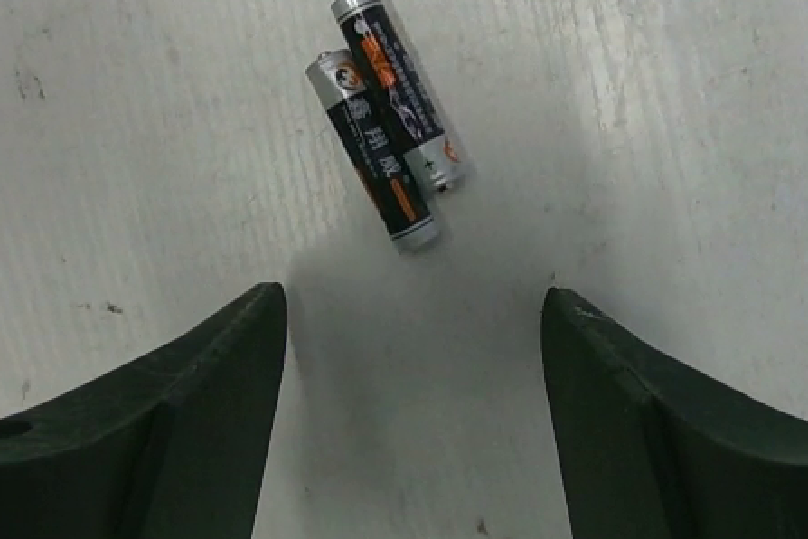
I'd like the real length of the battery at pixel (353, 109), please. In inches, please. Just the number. 1.7
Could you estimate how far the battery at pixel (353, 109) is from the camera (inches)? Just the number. 5.6
